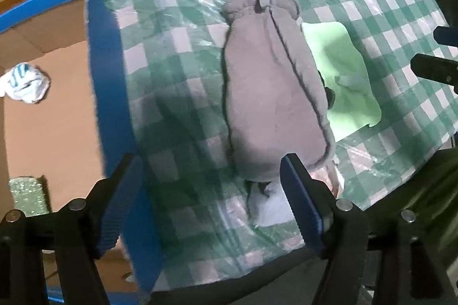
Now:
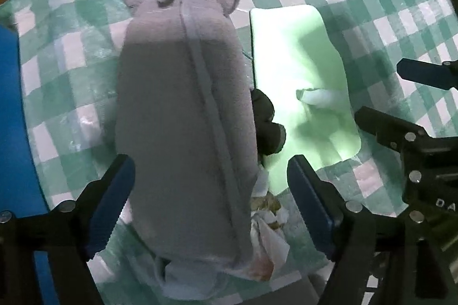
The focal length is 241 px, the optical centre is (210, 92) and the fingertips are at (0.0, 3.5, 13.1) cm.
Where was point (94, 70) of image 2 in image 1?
[199, 54]
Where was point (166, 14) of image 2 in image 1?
[261, 18]
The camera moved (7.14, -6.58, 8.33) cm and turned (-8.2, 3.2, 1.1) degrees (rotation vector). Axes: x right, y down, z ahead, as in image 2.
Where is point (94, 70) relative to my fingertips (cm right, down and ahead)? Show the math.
Match in image 1: (199, 54)
Lens distortion: too large to triangulate
Depth: about 19.3 cm
Right of the camera: about -10.1 cm
Down from the camera: about -2.0 cm
Offset = (right, down, depth) - fingertips = (-10.1, -2.0, 19.3) - (0.0, 3.5, 13.1) = (-10.1, -5.5, 6.2) cm
Between the fingers? no
